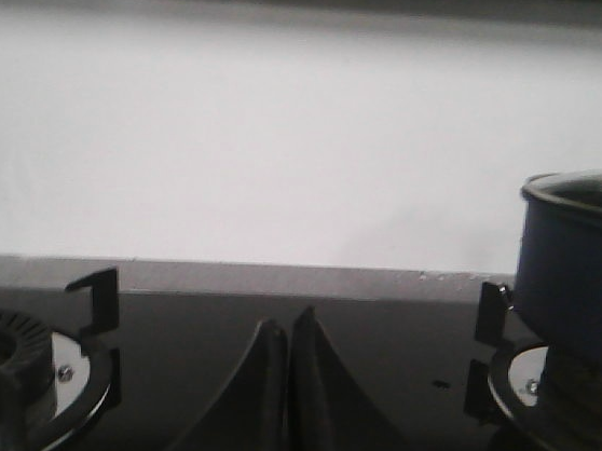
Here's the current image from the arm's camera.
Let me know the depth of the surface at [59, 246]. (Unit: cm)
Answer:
57.3 centimetres
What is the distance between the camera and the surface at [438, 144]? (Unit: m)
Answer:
0.579 metres
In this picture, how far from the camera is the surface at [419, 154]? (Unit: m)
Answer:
0.581 metres
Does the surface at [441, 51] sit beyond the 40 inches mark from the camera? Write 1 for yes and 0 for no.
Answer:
0
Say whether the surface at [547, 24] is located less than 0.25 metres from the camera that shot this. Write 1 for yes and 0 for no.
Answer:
0
